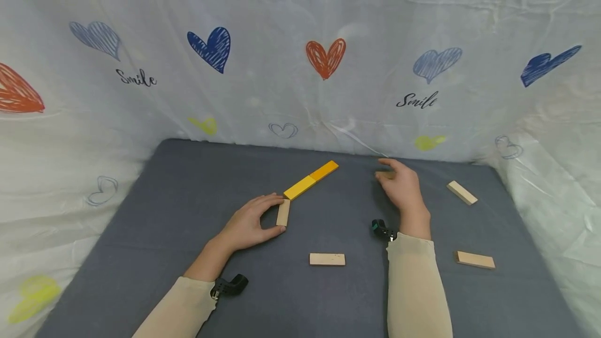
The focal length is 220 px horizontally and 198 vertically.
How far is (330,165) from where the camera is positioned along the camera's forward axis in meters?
0.624

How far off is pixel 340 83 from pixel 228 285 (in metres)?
0.491

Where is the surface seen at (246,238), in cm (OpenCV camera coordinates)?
(-11.6, 15.9, 45.4)

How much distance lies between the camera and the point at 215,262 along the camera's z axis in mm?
422

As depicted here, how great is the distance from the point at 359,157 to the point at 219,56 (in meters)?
0.455

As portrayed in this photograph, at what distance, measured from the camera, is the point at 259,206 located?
49.8cm

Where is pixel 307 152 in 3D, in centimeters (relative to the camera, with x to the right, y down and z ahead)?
(1.1, -5.4, 66.4)

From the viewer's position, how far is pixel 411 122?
526 mm

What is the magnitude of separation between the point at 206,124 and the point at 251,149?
0.483ft

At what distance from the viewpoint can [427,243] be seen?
0.420 meters

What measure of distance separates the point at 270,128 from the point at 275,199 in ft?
0.699

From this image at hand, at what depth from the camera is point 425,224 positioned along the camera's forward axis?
44.9cm

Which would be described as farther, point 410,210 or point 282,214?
point 282,214

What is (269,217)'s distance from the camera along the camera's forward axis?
1.677ft

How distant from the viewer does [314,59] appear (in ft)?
1.311

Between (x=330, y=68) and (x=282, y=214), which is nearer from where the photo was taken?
(x=330, y=68)

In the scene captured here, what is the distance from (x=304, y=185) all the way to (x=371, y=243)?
0.220 meters

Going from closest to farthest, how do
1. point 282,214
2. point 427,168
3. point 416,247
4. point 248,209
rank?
point 416,247 < point 248,209 < point 282,214 < point 427,168

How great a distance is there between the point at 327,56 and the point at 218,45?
7.57 inches

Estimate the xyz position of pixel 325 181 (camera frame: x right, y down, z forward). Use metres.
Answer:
(0.060, 0.037, 0.598)

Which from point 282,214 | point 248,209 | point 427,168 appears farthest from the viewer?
point 427,168

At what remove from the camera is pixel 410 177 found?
49.3 cm

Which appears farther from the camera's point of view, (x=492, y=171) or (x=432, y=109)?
(x=492, y=171)
